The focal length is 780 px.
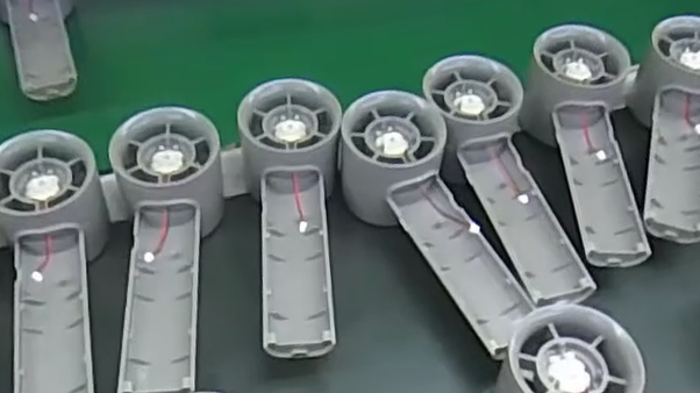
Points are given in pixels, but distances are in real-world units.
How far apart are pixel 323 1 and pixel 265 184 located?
806 millimetres

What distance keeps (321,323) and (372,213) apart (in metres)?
0.086

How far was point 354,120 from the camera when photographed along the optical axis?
43.1 cm

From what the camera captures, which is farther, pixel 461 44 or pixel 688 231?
pixel 461 44

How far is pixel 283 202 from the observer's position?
428 mm

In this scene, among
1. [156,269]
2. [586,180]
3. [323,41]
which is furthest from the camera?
[323,41]

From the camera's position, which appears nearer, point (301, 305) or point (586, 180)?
point (301, 305)

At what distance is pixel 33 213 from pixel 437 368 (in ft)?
0.717

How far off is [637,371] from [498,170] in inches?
5.85

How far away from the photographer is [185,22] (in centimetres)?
108.6

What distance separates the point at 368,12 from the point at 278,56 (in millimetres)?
161

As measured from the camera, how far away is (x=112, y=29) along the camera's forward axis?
1022 mm

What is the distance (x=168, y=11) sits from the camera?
1065 millimetres

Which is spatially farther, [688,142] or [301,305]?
[688,142]

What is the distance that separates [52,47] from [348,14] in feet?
2.452

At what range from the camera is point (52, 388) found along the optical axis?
357 millimetres

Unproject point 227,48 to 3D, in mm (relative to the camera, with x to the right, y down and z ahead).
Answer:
(-179, -216, 1131)

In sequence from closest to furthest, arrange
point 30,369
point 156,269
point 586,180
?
point 30,369 < point 156,269 < point 586,180

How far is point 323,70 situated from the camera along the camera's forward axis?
1205 mm

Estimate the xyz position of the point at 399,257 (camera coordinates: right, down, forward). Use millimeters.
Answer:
(28, 35, 441)

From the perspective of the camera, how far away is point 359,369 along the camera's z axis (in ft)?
1.288

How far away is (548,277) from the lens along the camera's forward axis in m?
0.407

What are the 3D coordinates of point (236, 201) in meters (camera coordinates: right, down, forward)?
(-0.068, 0.003, 0.466)
